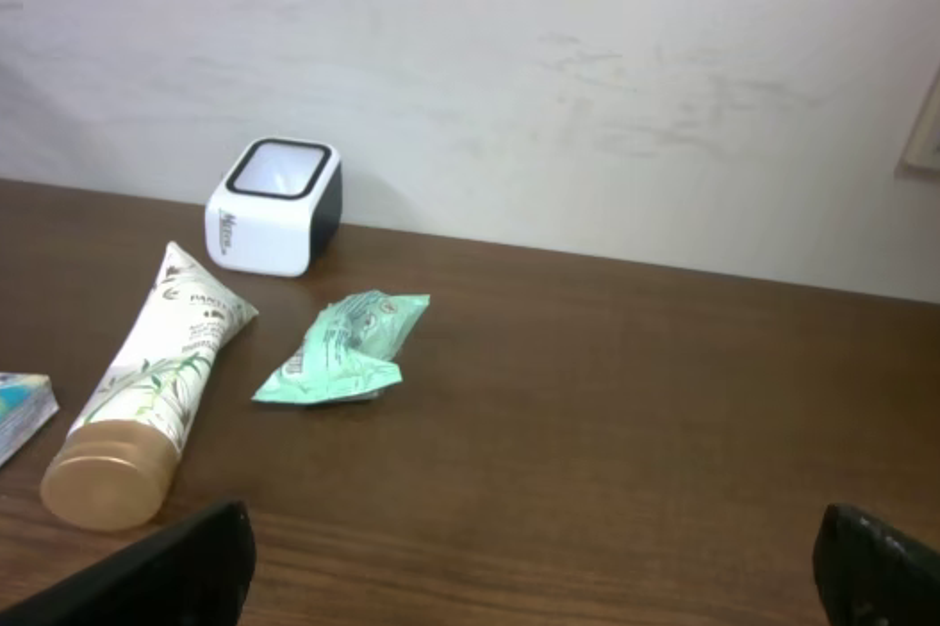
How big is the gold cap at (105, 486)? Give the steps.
True span ≈ 5.5 cm
Edges: (91, 529), (126, 422)
Apparent span = √((126 - 91)² + (529 - 422)²) = 113 px
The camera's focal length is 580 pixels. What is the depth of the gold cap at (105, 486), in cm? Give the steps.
Depth = focal length · true span / apparent span = 580 · 5.5 / 113 = 28.2 cm
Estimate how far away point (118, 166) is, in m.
0.61
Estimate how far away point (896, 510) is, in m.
0.35
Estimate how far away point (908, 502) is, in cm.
35.4
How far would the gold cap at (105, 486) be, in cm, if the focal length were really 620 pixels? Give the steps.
Depth = focal length · true span / apparent span = 620 · 5.5 / 113 = 30.2 cm
